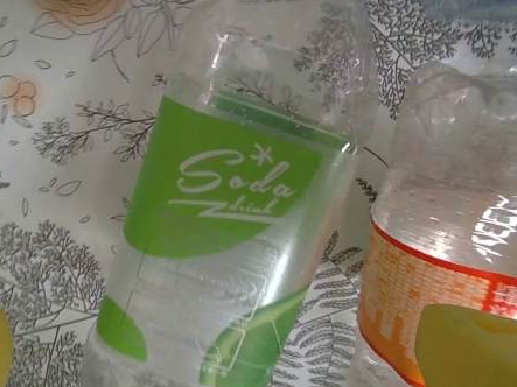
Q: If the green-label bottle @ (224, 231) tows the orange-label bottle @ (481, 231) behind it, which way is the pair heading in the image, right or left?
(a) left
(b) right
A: (a)
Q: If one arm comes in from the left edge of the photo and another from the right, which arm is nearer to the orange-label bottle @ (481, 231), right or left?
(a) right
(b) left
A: (a)
